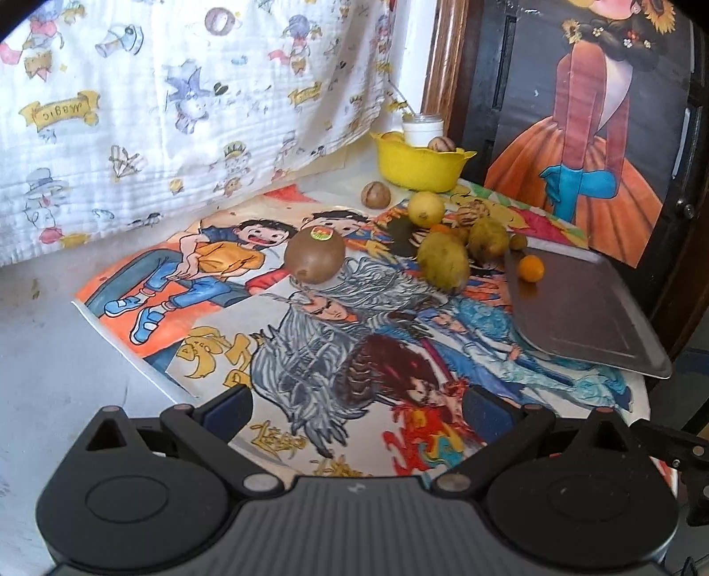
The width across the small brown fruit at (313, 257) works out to 5.3 centimeters.
